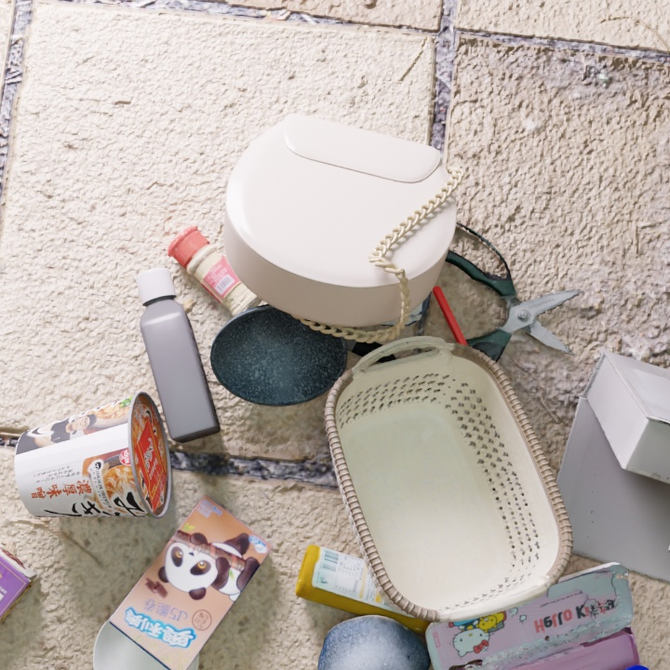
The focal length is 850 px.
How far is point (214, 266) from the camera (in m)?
0.868
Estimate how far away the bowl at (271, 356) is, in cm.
86.4
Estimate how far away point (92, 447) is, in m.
0.771
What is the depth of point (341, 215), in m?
0.746
